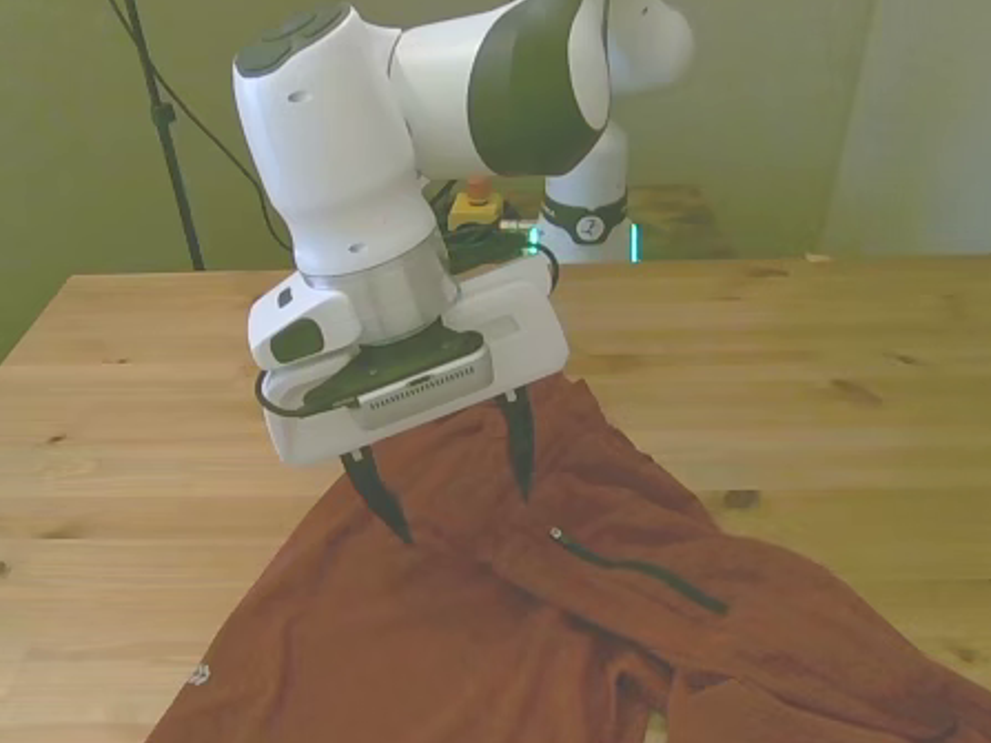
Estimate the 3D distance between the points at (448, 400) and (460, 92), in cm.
19.5
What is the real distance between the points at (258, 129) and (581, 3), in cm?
19.9
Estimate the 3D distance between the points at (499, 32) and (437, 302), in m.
0.156
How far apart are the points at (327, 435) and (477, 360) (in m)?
0.108
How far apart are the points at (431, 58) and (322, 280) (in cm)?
14.2
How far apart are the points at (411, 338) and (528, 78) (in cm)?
16.5
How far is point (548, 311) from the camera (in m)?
0.549
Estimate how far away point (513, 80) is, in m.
0.462
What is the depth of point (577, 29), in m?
0.478
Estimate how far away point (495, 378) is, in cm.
56.1
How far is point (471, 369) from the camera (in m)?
0.554
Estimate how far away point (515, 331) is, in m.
0.550
